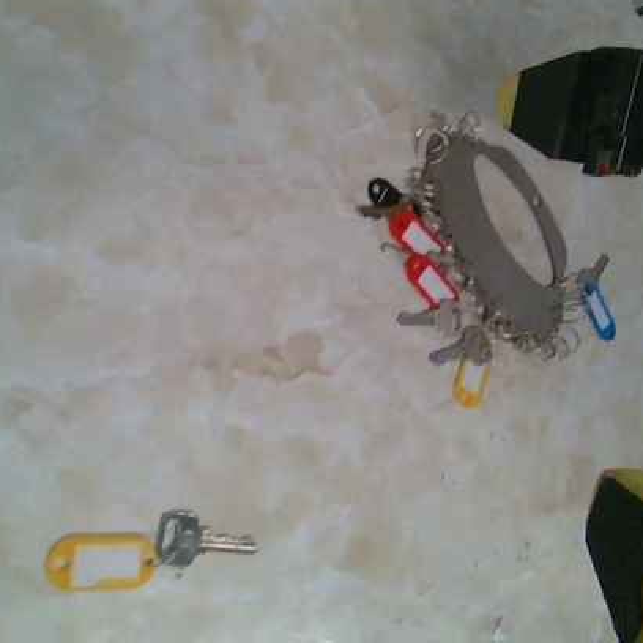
Does the hand have to go higher or lower in its camera image to point at the yellow plastic tag at column 123, row 560?
1. up 2. down
2
What is the forward (approach-axis) distance from the jaw tips to the yellow plastic tag at column 123, row 560?
1. 8 cm 2. 13 cm 3. 5 cm
2
Side offset from my fingertips to the yellow plastic tag at column 123, row 560?
1. 7 cm right 2. 7 cm left
2
